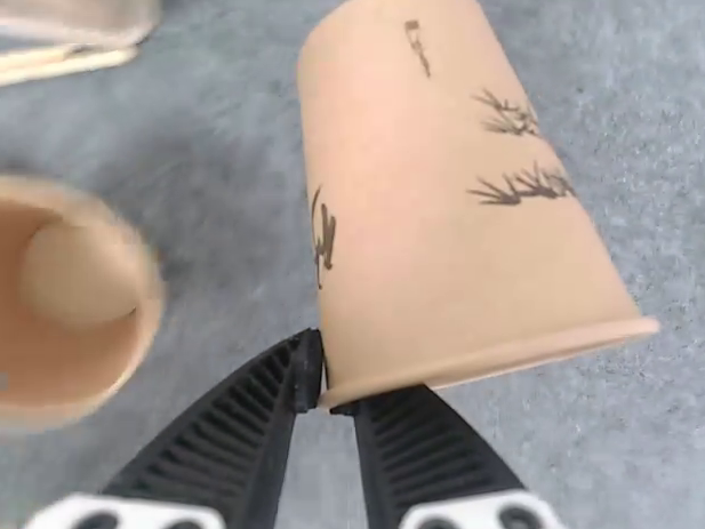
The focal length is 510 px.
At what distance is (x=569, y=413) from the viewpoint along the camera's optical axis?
315 mm

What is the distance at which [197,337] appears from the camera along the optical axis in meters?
0.25

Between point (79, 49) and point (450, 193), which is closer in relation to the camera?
point (450, 193)

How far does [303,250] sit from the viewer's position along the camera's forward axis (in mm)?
260

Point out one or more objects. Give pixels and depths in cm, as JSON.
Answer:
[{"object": "cup", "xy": [447, 193], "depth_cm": 11.2}]

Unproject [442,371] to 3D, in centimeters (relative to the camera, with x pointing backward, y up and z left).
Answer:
(-9.7, -2.0, -1.7)

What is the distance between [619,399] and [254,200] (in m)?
0.26

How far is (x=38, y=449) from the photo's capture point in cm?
24.0

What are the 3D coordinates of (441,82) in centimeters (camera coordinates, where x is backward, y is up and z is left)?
(-12.8, 4.5, -2.2)

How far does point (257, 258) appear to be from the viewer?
25.4 cm

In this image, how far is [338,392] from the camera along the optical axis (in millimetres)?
112

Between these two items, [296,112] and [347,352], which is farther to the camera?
[296,112]

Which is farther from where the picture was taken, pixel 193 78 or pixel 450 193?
pixel 193 78

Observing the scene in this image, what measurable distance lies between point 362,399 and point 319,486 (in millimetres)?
194

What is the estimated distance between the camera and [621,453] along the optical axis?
32.9 centimetres

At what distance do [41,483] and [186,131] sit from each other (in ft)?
0.58

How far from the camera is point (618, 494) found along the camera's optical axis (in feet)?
1.09

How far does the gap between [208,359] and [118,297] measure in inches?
2.03
